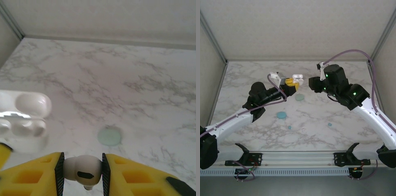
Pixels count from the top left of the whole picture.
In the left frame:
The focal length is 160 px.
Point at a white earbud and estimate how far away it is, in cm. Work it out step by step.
Position in the image: (82, 171)
Endpoints: (63, 172), (101, 172)
Span in pixels = 101 - 63 = 38 px
Actual span ≈ 2.0 cm
Distance from the camera = focal length × actual span / span in pixels = 160 × 2.0 / 38 = 8.4 cm
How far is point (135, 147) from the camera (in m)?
0.40
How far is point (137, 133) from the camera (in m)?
0.42
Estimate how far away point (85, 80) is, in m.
0.56
